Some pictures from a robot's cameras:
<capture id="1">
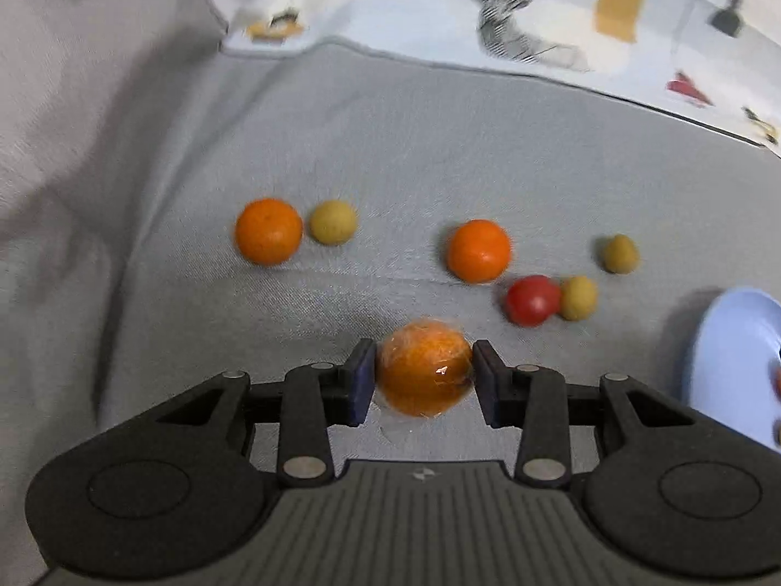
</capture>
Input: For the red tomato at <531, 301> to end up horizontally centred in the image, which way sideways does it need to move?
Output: left
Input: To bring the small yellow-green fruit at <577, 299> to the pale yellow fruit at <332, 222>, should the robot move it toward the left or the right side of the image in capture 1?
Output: left
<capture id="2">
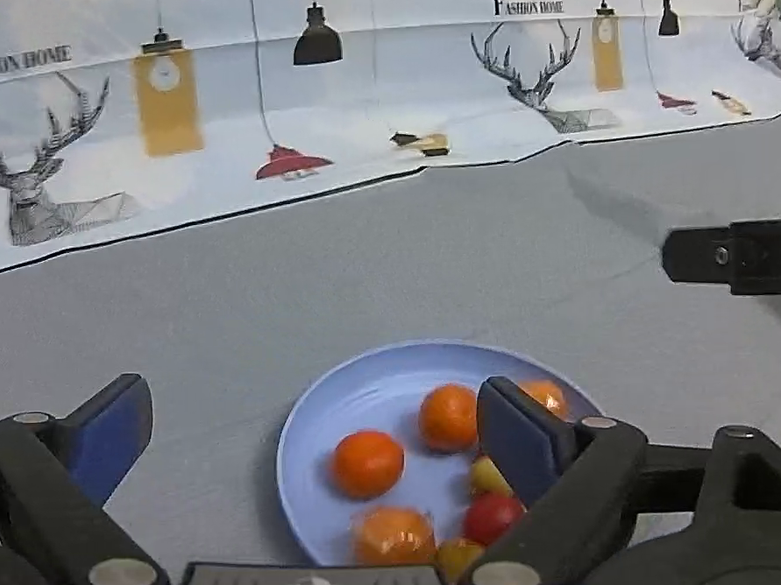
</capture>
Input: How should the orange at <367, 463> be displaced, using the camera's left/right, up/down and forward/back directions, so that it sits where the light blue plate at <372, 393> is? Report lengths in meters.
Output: 0.007 metres right / 0.023 metres up / 0.067 metres forward
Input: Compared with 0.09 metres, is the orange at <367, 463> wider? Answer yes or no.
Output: no
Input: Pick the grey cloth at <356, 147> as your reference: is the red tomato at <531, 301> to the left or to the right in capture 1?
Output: right
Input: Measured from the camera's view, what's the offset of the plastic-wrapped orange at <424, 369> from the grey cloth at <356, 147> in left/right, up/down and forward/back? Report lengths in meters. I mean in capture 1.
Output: 0.050 metres right / 0.113 metres down / 0.149 metres back
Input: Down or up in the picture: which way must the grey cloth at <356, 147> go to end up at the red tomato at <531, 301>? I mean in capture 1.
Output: down
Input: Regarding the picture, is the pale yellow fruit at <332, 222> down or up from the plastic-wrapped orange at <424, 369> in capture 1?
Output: up
